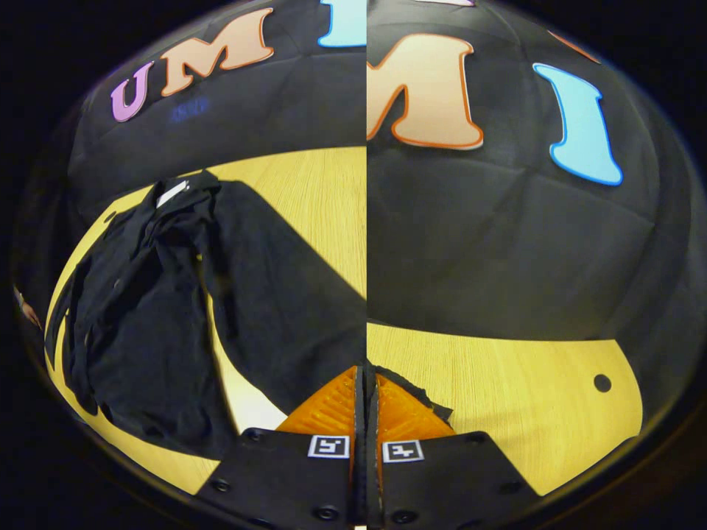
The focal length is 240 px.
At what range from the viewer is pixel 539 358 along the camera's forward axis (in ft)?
0.939

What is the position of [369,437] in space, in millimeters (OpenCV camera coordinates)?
(5, 66, 63)

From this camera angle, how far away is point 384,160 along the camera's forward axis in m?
0.371

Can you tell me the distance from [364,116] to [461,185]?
0.218 metres

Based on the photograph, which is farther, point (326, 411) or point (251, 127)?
point (251, 127)

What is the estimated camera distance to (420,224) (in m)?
0.373

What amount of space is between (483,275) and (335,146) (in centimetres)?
34.9

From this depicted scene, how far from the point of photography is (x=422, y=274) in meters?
0.388

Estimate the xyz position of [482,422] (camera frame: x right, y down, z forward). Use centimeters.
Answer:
(15.9, 21.5, 20.6)

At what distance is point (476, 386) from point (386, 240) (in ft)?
0.966

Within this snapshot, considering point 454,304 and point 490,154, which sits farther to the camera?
point 454,304

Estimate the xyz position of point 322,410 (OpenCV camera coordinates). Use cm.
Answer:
(-1.3, 6.6, 8.1)

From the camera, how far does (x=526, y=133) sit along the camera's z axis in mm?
250

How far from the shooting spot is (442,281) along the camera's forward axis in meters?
0.375

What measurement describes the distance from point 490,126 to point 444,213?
0.618 feet

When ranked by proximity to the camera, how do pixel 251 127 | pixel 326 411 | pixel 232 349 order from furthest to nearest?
pixel 251 127 → pixel 232 349 → pixel 326 411

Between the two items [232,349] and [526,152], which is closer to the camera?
[232,349]

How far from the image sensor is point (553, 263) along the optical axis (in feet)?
0.950

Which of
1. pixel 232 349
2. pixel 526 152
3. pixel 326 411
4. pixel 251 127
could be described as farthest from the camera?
pixel 251 127

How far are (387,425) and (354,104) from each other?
48.3cm

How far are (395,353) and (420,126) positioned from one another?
398 millimetres

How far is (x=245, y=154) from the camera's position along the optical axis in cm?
38.1

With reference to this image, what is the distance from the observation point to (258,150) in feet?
1.249
